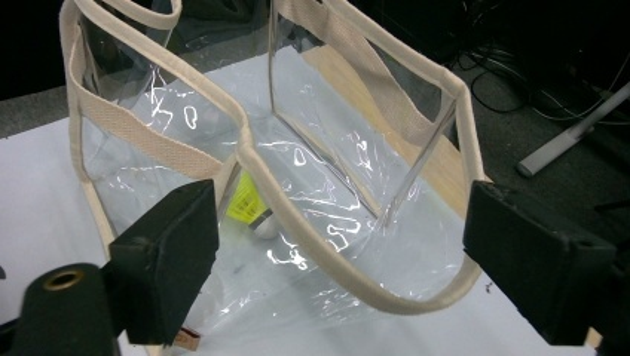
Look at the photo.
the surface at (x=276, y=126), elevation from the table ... 0cm
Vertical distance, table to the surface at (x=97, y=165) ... 2cm
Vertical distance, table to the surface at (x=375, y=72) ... 16cm
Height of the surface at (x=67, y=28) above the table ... 16cm
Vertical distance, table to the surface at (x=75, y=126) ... 8cm
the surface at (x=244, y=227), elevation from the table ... 0cm
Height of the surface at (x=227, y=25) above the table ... 13cm
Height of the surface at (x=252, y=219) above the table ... 2cm
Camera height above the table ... 31cm
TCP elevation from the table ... 21cm
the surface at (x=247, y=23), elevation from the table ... 13cm
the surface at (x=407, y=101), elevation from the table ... 17cm
